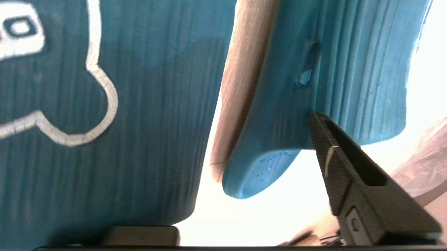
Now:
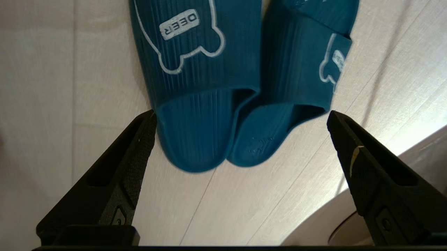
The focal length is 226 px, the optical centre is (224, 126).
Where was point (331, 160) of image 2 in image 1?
hidden
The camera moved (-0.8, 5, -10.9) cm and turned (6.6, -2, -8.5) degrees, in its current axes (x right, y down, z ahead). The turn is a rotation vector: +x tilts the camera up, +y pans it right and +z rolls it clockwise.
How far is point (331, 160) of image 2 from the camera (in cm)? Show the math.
Match in image 1: hidden, so can't triangulate
Depth by eye ≈ 41.1 cm
